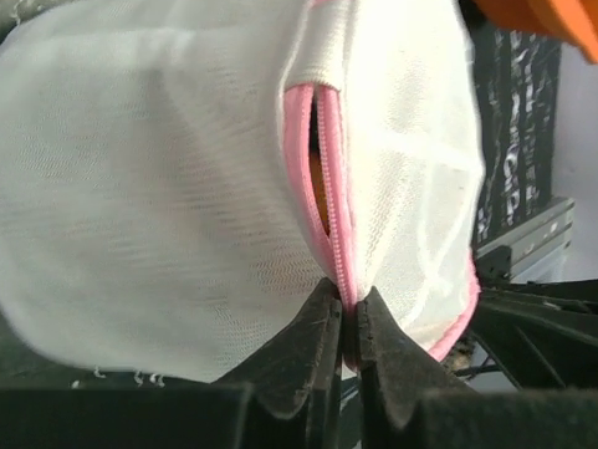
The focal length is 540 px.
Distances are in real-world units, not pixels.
point [291, 302] / point [264, 93] distance: 0.057m
point [408, 236] z distance from camera: 0.150m
point [348, 198] depth estimate: 0.127m
point [591, 90] farther than point [291, 302] by: 0.481m
point [405, 372] camera distance: 0.081m
point [264, 93] observed depth: 0.135m
point [244, 61] camera distance: 0.140m
point [405, 372] → point [244, 61] length: 0.093m
